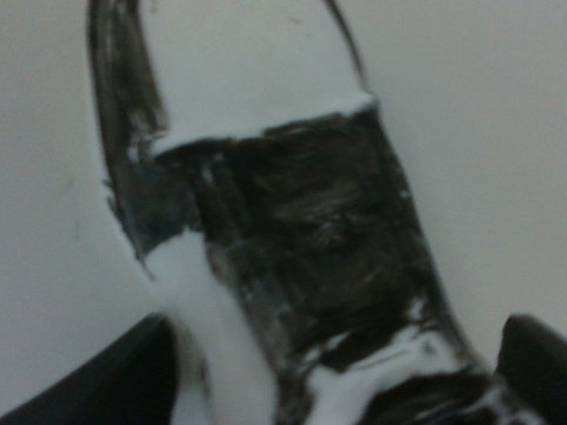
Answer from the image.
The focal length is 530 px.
What's the as-the-crow-flies distance from the shoe at pixel (300, 236) to pixel (429, 381)? (Unit: inches) Digits only. Answer: 1.0
Compare the depth of pixel (333, 176) and pixel (52, 185); which is closer to the camera? Answer: pixel (333, 176)
Please compare pixel (340, 231) and pixel (11, 373) and say which is nearer to the camera. Answer: pixel (340, 231)
please estimate depth for the shoe at pixel (300, 236)
(Unit: inches) Digits only. Answer: 3.0
Let me know whether pixel (306, 86) is farther from the camera than 1.6 inches. Answer: yep
Find out if pixel (144, 198) is farther than 5 inches from the camera Answer: nope
I'd like the distance from the camera to pixel (429, 381). (Unit: inches) Digits only. Answer: 2.8
